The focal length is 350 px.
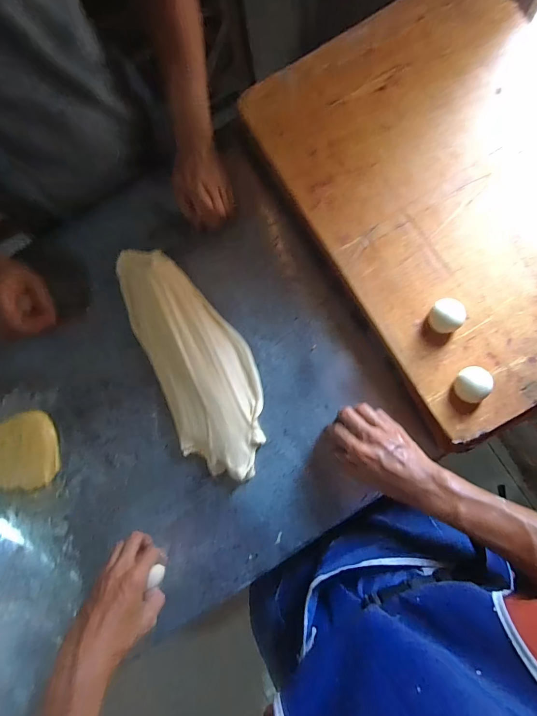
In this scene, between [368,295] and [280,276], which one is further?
[280,276]

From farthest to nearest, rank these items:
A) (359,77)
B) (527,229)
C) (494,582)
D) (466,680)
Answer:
(359,77), (527,229), (494,582), (466,680)

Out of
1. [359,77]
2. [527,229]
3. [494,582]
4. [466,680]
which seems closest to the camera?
[466,680]

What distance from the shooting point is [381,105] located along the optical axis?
515 millimetres

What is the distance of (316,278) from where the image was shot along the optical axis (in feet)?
1.741

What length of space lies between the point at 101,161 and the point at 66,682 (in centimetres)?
65.2

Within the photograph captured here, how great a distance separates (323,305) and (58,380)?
0.417 metres

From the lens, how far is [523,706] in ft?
0.630

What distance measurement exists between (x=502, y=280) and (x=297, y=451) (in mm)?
362

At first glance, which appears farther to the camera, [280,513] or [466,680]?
[280,513]

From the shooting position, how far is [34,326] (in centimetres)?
54.3

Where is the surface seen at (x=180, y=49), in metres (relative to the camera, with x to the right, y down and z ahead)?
(-0.120, -0.430, 0.502)

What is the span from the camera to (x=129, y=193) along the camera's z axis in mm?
599

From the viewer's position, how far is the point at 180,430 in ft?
1.660

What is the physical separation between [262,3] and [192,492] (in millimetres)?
1620

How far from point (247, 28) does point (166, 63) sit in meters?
1.169

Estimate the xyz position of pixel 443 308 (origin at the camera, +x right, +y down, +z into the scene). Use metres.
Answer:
(0.223, -0.062, 0.430)

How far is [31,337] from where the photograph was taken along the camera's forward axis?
54.3 cm

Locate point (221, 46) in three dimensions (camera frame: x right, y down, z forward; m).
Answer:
(-0.172, -1.192, 1.371)

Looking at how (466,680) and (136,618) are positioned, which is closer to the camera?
(466,680)

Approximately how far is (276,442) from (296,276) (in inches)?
9.98

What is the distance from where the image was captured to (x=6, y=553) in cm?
52.8

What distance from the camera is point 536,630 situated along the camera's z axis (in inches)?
10.13
